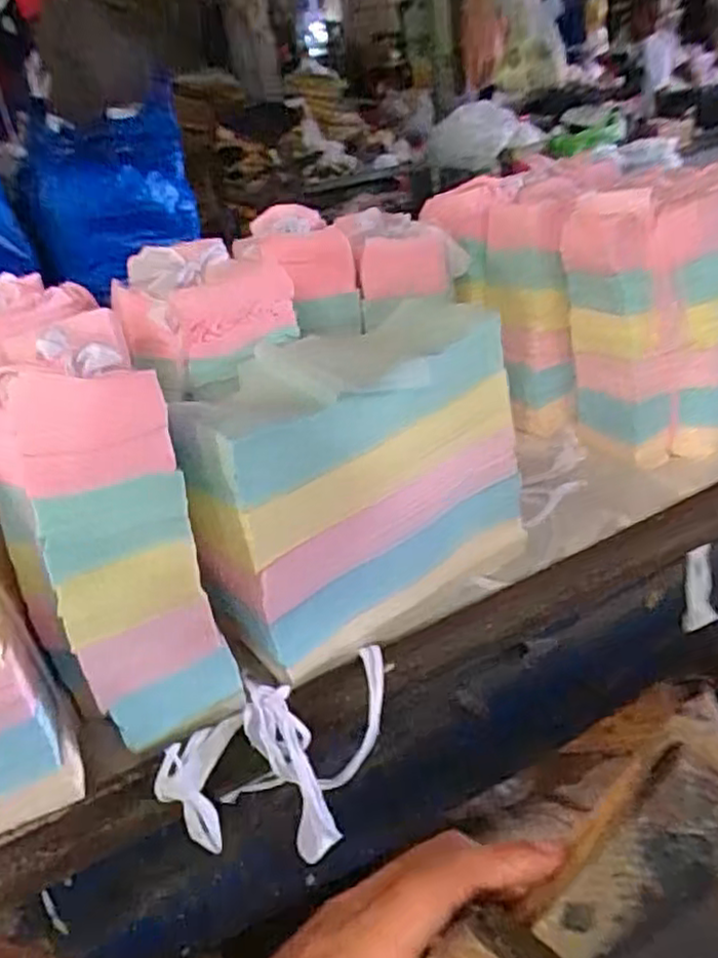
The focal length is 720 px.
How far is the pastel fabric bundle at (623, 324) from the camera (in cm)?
93.6
